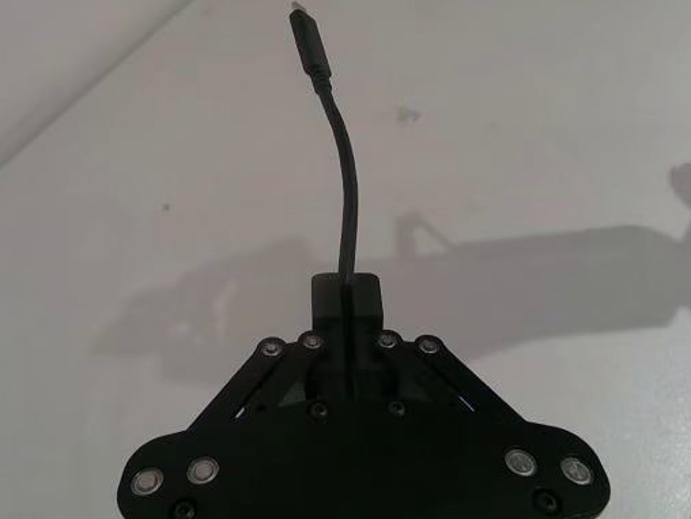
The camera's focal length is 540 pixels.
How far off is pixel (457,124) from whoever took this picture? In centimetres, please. Close to 41.5 cm.
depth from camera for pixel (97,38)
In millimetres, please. I'd say 472 mm.
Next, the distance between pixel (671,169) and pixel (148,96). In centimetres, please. approx 41.8 cm
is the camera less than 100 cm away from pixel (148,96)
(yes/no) yes
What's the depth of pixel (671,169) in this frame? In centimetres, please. About 36.9 cm.
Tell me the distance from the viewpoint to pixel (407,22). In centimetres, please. Estimated at 52.1 cm.
